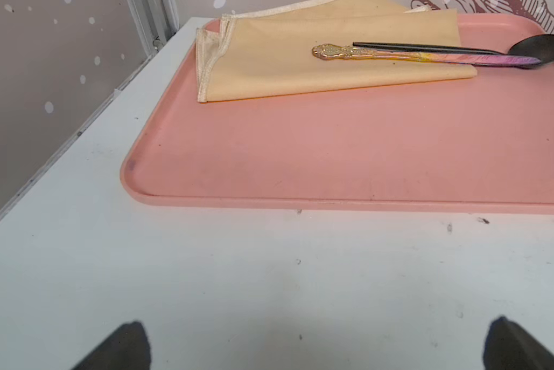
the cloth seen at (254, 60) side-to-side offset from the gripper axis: 6 cm left
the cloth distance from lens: 36 cm
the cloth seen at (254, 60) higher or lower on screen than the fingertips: higher
